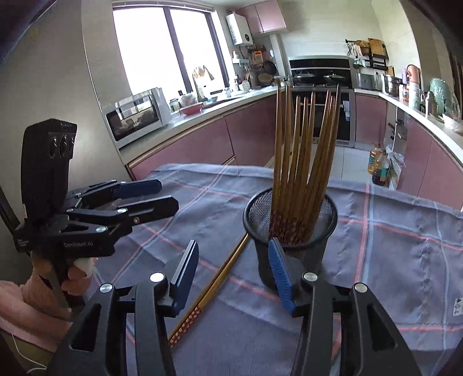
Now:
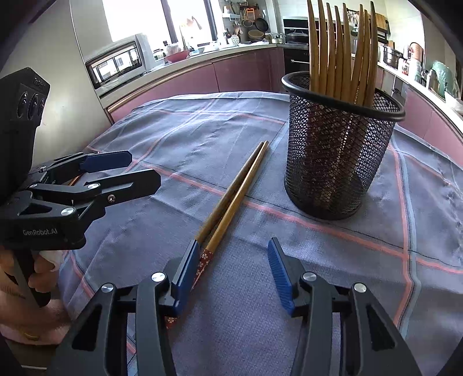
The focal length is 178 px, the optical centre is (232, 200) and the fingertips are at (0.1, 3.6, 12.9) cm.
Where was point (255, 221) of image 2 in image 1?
[233, 291]
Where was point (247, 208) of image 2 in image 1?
[230, 281]
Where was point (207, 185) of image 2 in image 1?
[206, 262]
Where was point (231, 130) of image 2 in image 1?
[228, 213]
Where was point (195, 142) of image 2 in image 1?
[200, 223]
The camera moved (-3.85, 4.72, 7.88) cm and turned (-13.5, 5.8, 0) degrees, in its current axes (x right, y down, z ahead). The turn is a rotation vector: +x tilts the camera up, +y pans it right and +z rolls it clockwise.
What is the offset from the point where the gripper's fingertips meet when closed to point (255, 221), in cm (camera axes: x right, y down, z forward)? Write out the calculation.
Match in image 1: (233, 291)
Lens distortion: small
With the camera's turn undone = (233, 291) rotated by (13.5, -5.8, 0) degrees = (216, 243)
Shift in x = 216 − 255 = -39 px
Pixels from centre = 216 − 232 = -16 px
Depth = (focal length × move right − pixels from centre × move ahead) / shift = (178 × (-3.85) − (-16) × 7.88) / (-39) = (-685.3 − (-126.08)) / (-39) = -559.22 / (-39) = 14.3 cm
Right of the camera = (x − centre x) × depth / focal length = (255 − 232) × 14.3 / 178 = 1.8 cm
Down from the camera = (y − centre y) × depth / focal length = (221 − 200) × 14.3 / 178 = 1.7 cm
From the fingertips = (right, down, depth) − fingertips = (1.8, 1.7, 14.3) − (0.1, 3.6, 12.9) = (1.7, -1.9, 1.4) cm
Between the fingers? no
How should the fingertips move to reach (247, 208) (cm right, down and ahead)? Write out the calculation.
Match in image 1: (230, 281)
Lens distortion: small
With the camera's turn undone = (230, 281) rotated by (13.5, -5.8, 0) degrees = (213, 235)
Shift in x = 213 − 247 = -34 px
Pixels from centre = 213 − 232 = -19 px
Depth = (focal length × move right − pixels from centre × move ahead) / shift = (178 × (-3.85) − (-19) × 7.88) / (-34) = (-685.3 − (-149.72)) / (-34) = -535.58 / (-34) = 15.8 cm
Right of the camera = (x − centre x) × depth / focal length = (247 − 232) × 15.8 / 178 = 1.3 cm
Down from the camera = (y − centre y) × depth / focal length = (208 − 200) × 15.8 / 178 = 0.7 cm
From the fingertips = (right, down, depth) − fingertips = (1.3, 0.7, 15.8) − (0.1, 3.6, 12.9) = (1.2, -2.9, 2.9) cm
Between the fingers? no
